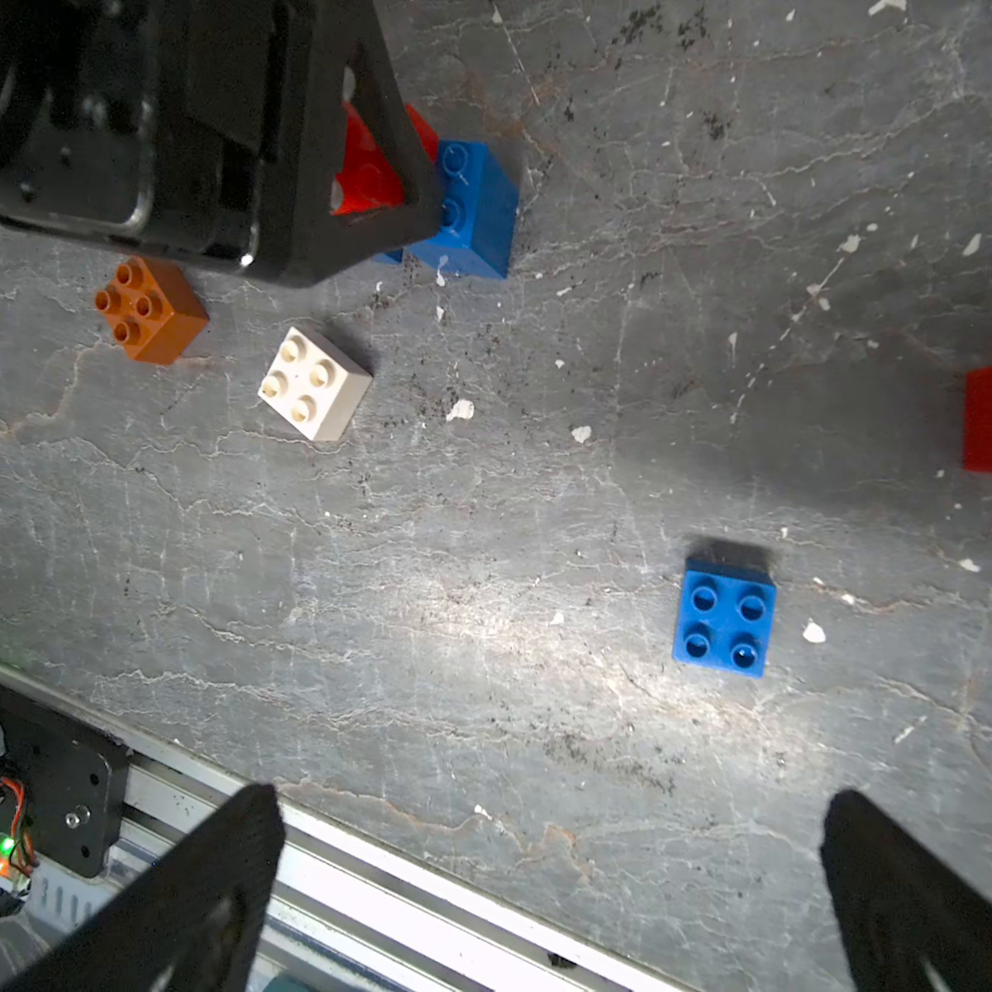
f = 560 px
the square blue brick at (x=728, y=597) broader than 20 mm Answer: yep
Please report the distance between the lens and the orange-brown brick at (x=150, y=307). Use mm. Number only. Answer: 234
